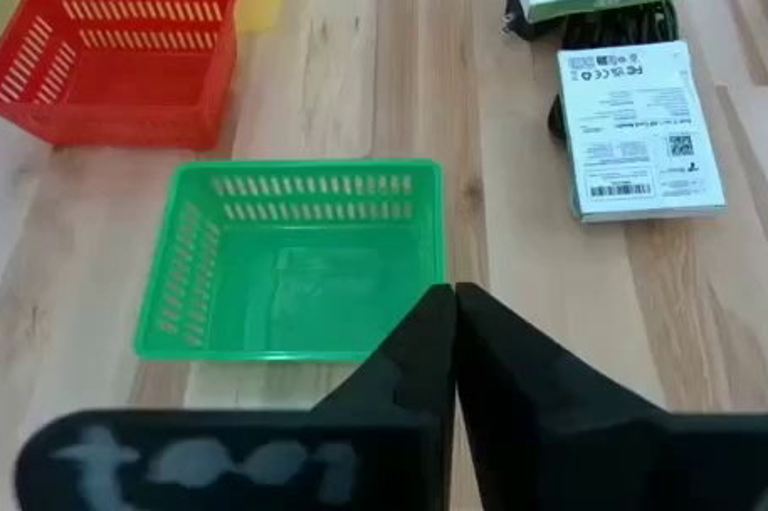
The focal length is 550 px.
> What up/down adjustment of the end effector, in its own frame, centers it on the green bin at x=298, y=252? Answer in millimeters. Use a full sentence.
For the arm to point straight at the green bin at x=298, y=252, its up/down shift in the end effector's frame is 85 millimeters down.
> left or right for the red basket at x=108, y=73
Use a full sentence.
To center on the red basket at x=108, y=73, the arm must translate left.
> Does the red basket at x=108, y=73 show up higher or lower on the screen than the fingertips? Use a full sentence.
The red basket at x=108, y=73 is higher in the 2D image.
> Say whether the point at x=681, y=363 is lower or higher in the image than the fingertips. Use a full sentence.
In the image, the point at x=681, y=363 appears lower than the fingertips.
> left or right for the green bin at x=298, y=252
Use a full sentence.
To center on the green bin at x=298, y=252, the arm must translate left.
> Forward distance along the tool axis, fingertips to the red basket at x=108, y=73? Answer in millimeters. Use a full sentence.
The forward offset of the red basket at x=108, y=73 from the gripper's fingertips along the gripper's axis is 328 millimeters.
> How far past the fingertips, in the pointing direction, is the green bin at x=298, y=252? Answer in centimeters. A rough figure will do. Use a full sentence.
Projected onto the approach axis, the distance from the fingertips to the green bin at x=298, y=252 comes to 22 centimeters.
